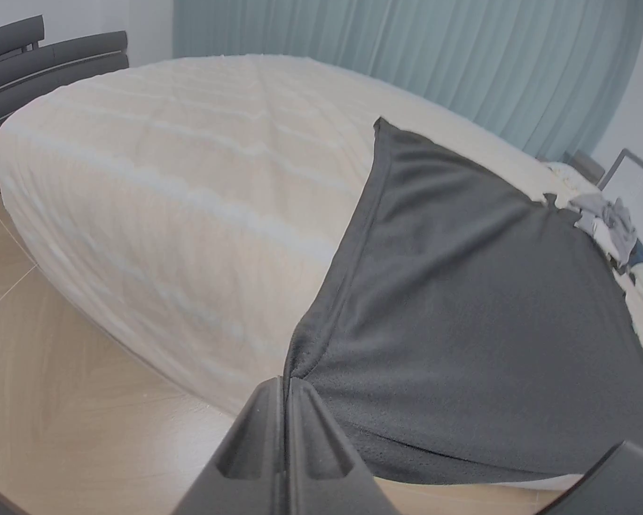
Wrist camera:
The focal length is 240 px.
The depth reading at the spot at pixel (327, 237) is 15.7 cm.
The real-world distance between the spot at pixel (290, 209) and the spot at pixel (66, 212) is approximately 21.3 cm.
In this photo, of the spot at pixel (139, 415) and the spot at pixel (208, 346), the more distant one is the spot at pixel (139, 415).
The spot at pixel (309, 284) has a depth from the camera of 14.3 cm.
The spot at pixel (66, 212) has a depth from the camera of 15.0 cm.
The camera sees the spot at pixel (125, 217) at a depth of 14.0 cm.
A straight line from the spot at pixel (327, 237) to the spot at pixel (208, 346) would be 13.6 cm long.
